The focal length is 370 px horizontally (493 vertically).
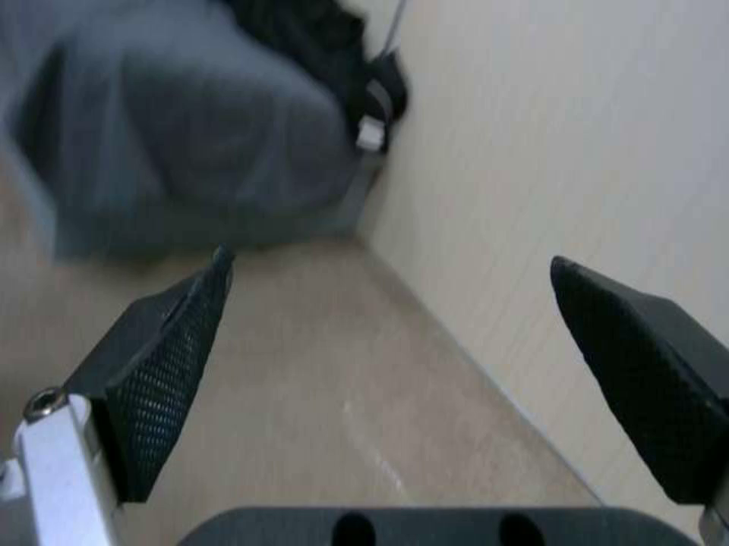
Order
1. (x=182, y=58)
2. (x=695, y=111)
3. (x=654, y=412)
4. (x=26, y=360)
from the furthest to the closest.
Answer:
1. (x=695, y=111)
2. (x=182, y=58)
3. (x=26, y=360)
4. (x=654, y=412)

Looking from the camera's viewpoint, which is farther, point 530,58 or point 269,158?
point 530,58

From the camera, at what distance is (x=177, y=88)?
52.4 cm

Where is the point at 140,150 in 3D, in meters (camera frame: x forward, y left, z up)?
(0.508, 0.310, 0.131)

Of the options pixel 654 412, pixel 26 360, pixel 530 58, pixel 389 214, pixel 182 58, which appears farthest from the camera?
pixel 389 214

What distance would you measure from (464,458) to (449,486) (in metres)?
0.075

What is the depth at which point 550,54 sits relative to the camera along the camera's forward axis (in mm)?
793

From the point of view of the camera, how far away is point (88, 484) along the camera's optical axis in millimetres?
57

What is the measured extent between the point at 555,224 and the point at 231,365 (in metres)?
0.687

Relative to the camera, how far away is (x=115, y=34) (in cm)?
47.1

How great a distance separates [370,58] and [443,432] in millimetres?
781

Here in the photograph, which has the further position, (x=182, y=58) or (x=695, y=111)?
(x=695, y=111)

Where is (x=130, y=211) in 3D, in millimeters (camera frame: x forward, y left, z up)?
(504, 322, 66)

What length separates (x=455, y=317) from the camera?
37.69 inches

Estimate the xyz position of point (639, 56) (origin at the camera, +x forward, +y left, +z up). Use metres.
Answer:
(0.701, -0.522, 0.316)

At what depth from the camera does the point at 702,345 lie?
80mm

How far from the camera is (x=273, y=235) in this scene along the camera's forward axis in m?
0.872

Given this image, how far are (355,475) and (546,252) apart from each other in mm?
565

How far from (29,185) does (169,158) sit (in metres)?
0.238

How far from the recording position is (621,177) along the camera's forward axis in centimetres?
72.9

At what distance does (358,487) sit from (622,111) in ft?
2.373

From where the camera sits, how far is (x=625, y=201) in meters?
0.727

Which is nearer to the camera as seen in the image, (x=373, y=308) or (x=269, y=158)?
(x=269, y=158)
